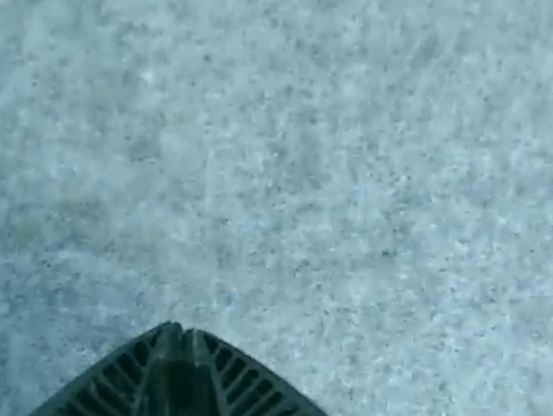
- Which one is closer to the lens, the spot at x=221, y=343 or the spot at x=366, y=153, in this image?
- the spot at x=221, y=343
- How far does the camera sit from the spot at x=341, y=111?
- 15.9 centimeters
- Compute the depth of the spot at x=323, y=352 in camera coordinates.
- 14.5 centimeters
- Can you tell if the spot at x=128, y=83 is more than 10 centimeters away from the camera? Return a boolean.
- true
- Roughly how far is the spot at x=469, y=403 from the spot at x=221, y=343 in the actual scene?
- 7.1 centimeters
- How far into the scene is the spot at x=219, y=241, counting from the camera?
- 14.5 centimeters
